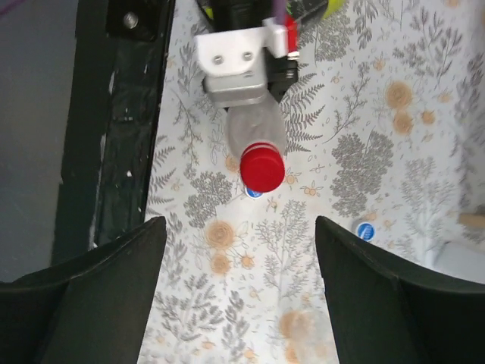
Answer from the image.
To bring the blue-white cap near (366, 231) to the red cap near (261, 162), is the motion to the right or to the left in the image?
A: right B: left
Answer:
B
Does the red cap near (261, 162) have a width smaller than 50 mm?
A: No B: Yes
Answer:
B
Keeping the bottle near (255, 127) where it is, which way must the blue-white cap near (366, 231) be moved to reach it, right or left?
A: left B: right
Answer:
A
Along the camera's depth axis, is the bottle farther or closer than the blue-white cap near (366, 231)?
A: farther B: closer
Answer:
B
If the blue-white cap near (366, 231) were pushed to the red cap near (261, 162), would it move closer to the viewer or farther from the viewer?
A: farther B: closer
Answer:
B
